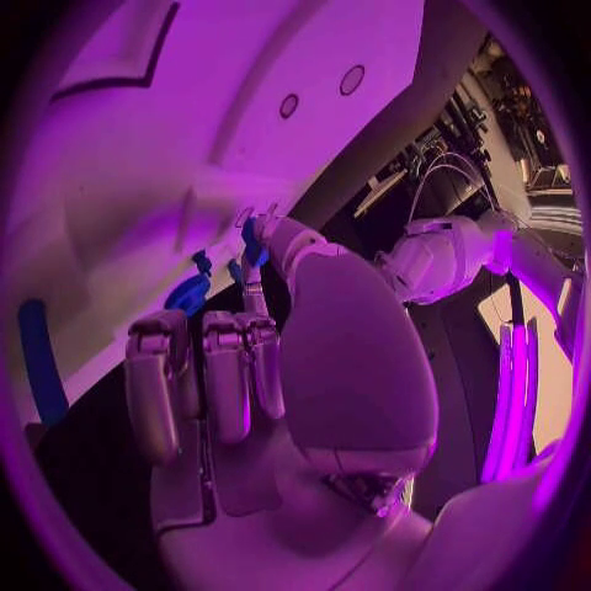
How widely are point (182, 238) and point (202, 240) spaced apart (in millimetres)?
21

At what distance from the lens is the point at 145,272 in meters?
0.093

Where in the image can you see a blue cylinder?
(37, 363)

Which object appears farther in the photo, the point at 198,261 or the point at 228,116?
the point at 198,261

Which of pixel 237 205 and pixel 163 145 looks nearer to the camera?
pixel 163 145

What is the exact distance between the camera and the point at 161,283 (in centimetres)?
12.3

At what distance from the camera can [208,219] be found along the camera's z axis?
10.8 centimetres

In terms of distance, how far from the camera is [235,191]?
0.347 ft

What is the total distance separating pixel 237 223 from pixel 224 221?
0.019 metres

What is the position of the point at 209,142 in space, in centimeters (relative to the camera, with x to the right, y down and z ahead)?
(-4.0, -6.0, 6.3)

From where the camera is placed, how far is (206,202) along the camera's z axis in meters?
0.093

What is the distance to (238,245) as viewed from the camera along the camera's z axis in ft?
0.647

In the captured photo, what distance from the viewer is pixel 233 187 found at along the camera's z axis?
0.330 feet

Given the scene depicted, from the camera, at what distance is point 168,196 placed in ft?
0.223

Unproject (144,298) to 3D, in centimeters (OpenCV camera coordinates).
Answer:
(-12.9, 0.3, 11.3)

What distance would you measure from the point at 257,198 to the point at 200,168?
0.224ft

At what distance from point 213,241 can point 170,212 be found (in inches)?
2.24
